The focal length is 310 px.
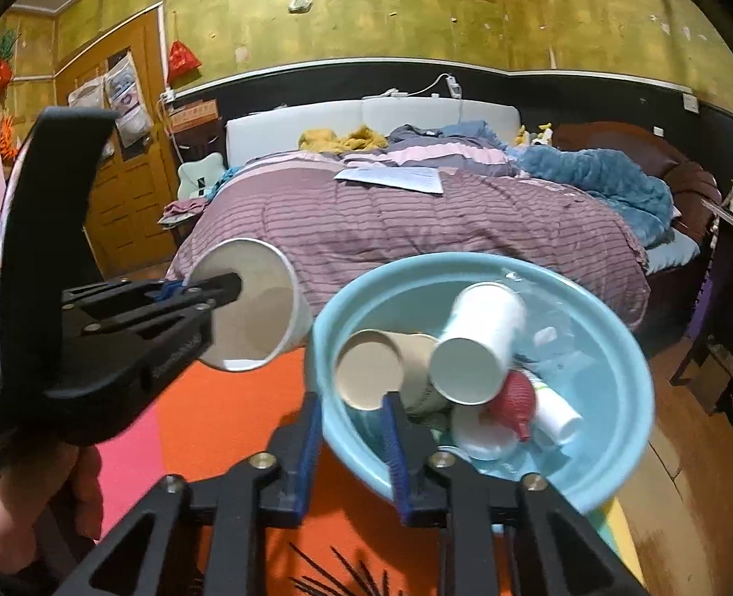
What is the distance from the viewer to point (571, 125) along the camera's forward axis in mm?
1439

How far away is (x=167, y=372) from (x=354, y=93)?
89.02 inches

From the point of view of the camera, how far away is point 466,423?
0.735 feet

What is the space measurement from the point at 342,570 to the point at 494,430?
0.155 m

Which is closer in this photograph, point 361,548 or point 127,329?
point 127,329

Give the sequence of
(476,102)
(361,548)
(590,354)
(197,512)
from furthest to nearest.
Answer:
(476,102) > (590,354) > (361,548) > (197,512)

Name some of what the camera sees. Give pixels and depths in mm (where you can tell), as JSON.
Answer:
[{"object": "orange mat", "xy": [237, 405], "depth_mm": 281}, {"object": "blue basin", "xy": [620, 375]}, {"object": "small white tube", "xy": [557, 413], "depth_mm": 185}, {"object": "white lid", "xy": [484, 433], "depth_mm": 213}, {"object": "white cup", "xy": [479, 345], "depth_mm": 182}, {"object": "brown-lined cup", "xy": [373, 370], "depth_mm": 193}]

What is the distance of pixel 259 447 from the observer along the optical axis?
241 millimetres

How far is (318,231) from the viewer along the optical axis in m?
0.547

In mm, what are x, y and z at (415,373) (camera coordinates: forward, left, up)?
(192, -31, -47)

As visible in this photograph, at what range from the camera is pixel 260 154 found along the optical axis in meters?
1.750

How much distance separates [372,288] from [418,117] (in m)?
2.059

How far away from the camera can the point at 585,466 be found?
0.492ft

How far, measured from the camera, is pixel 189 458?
0.741 feet

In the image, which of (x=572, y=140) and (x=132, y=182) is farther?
(x=132, y=182)

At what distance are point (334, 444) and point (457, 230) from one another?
506 mm

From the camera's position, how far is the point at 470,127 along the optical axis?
4.950 ft

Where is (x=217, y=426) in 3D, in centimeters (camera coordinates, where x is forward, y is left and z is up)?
(25.9, 14.6, -12.4)
